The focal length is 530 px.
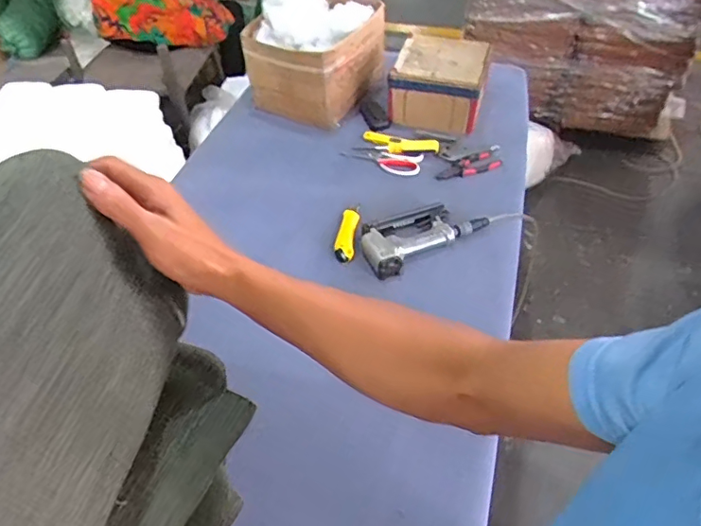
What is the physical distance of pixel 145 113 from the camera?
1.98m

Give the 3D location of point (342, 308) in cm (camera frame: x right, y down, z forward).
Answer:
(-0.6, 3.7, 42.8)

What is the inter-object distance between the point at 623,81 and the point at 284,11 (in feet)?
4.38

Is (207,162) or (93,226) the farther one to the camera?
(207,162)

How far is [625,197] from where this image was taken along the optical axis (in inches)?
87.51

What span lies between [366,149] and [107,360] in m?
0.97

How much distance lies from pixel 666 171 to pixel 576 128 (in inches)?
16.80

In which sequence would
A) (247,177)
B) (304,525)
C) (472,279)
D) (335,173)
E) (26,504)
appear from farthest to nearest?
(247,177) → (335,173) → (472,279) → (304,525) → (26,504)

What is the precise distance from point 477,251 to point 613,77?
136.4 centimetres

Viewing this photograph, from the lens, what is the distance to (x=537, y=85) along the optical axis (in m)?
2.13

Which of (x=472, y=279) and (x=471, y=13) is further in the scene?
(x=471, y=13)

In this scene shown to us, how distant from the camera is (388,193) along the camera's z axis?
1.15m

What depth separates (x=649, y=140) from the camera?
7.048ft

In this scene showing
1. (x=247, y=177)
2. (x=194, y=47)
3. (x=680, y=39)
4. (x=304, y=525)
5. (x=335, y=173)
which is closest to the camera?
(x=304, y=525)

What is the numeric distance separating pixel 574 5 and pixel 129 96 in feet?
5.26

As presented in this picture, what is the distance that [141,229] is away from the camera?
379 mm

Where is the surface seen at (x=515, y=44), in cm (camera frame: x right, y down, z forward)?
(67.7, -89.6, 218.6)

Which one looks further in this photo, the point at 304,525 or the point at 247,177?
the point at 247,177

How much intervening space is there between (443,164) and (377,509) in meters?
0.76

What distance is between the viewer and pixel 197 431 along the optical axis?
426 millimetres

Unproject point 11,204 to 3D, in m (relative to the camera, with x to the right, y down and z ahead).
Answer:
(-0.196, -0.034, 0.309)

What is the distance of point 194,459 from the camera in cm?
42.1

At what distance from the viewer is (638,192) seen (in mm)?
2228
